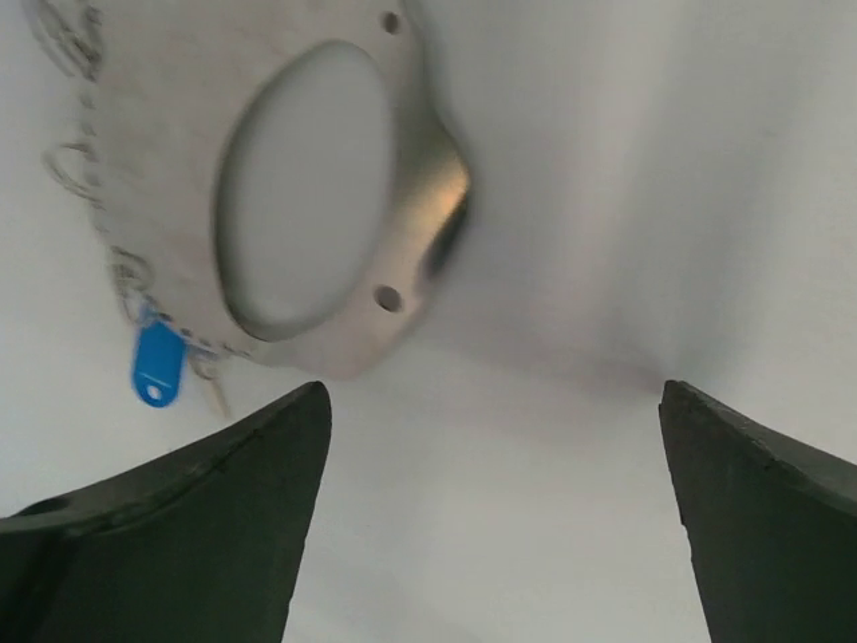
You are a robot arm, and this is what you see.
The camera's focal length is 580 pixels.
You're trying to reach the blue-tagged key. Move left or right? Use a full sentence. In this image, the blue-tagged key sits on the gripper's left.
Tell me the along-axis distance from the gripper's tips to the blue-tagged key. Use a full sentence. The remaining forward travel before the fingers are even with the blue-tagged key is 0.053m.
